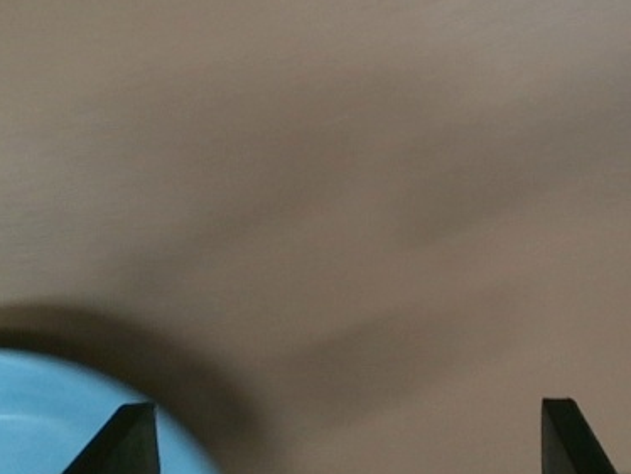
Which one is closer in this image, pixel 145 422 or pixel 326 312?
pixel 145 422

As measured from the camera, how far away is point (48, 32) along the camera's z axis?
241 millimetres

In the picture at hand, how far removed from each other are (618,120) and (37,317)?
23.6cm

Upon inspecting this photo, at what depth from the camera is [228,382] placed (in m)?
0.274

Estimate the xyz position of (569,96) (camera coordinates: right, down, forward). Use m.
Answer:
(0.093, -0.051, 0.227)

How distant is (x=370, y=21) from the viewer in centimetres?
22.7

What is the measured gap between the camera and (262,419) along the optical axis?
0.277 m

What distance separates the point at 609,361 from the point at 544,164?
0.086m

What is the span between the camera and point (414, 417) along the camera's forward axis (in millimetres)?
270

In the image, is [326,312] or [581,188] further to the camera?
[326,312]

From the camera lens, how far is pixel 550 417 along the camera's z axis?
0.136m

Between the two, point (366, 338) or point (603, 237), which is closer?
point (603, 237)

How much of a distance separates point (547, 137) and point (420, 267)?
0.069 m

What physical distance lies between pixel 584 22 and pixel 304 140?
110mm

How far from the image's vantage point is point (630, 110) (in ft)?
0.740

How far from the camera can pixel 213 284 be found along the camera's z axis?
26.2cm

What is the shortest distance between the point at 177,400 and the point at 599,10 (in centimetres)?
22.2

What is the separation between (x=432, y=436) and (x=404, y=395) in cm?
2.2

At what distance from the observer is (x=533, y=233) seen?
0.243 m

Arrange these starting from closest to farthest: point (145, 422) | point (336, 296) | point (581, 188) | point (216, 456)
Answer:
point (145, 422) → point (581, 188) → point (336, 296) → point (216, 456)

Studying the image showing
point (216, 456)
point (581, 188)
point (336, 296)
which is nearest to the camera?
point (581, 188)

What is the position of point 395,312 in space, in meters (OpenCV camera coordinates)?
(0.032, 0.029, 0.258)

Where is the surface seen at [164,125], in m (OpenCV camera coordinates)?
(-0.055, -0.042, 0.246)
